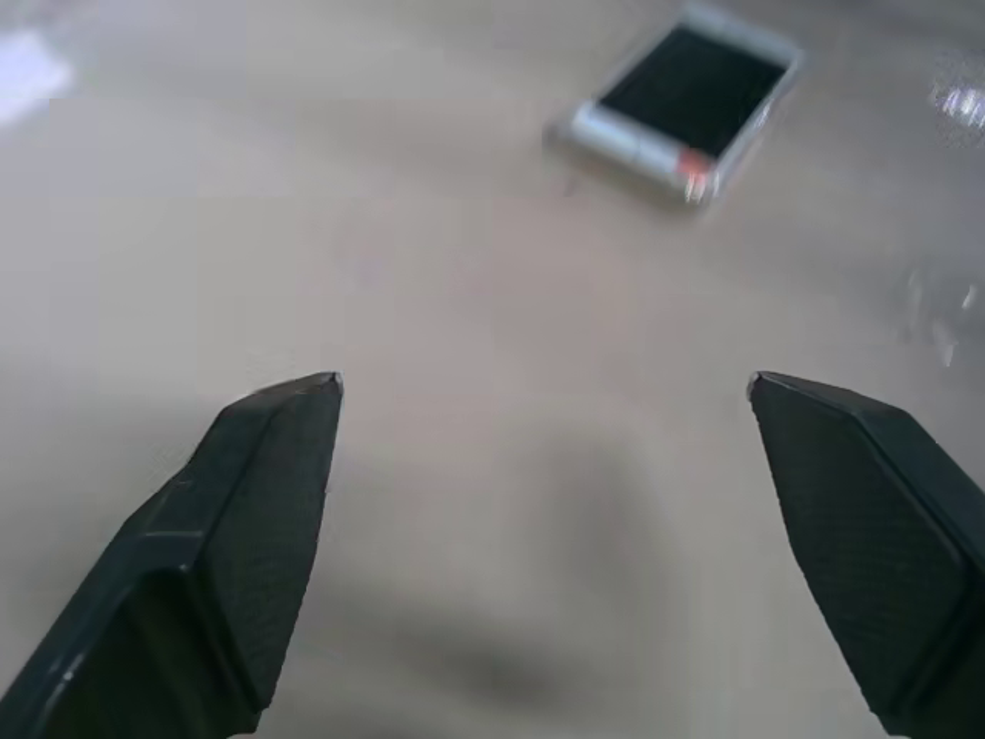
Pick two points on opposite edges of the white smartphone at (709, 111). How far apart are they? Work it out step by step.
Real size: about 6.0 cm
Edge pixels: (633, 61), (754, 140)
Size in the image = sqrt((754 - 633)^2 + (140 - 61)^2) = 145 px
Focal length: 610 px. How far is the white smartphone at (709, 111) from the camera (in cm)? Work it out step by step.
Distance from the camera = focal length * real size / size in the image = 610 * 6.0 / 145 = 25.2 cm
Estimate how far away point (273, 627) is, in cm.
7.1
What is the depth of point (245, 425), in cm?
7.3
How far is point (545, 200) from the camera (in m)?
0.205
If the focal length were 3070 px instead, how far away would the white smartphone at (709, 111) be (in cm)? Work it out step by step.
Distance from the camera = focal length * real size / size in the image = 3070 * 6.0 / 145 = 127.0 cm
